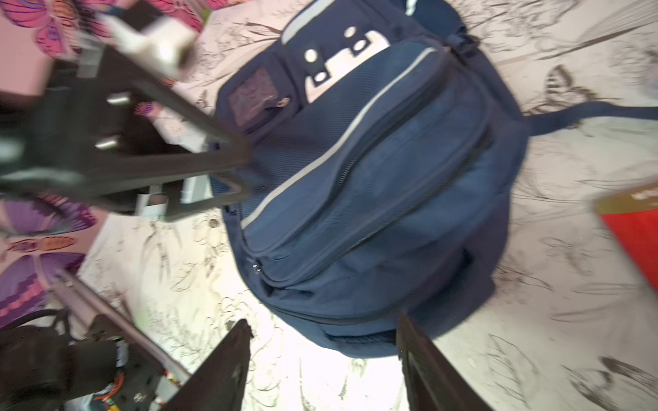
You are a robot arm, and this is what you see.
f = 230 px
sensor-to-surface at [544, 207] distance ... 22.5 centimetres
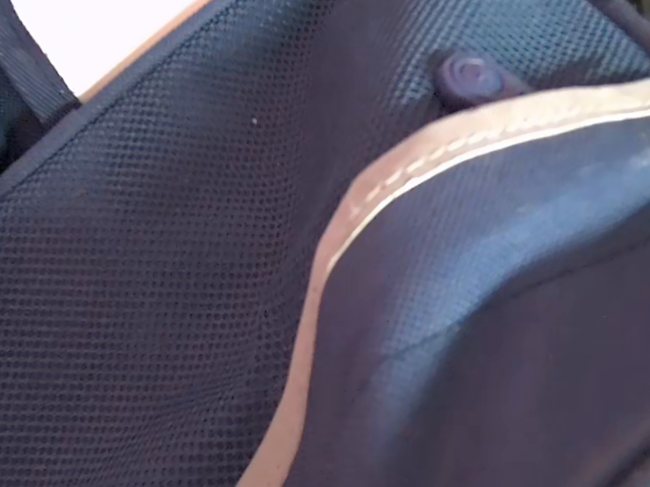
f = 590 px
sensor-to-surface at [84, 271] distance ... 14.2 centimetres
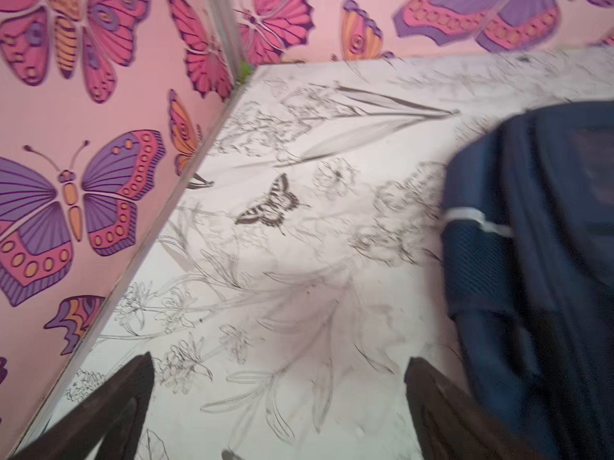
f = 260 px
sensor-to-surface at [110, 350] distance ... 24.5 centimetres
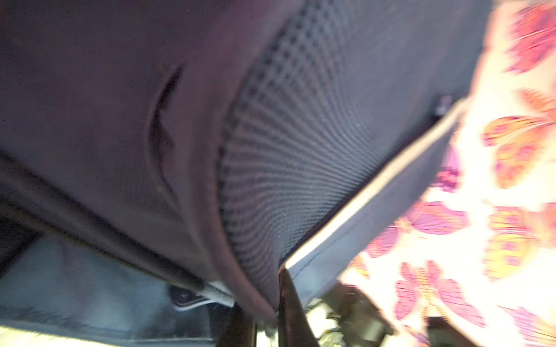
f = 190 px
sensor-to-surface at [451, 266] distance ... 54.6 centimetres
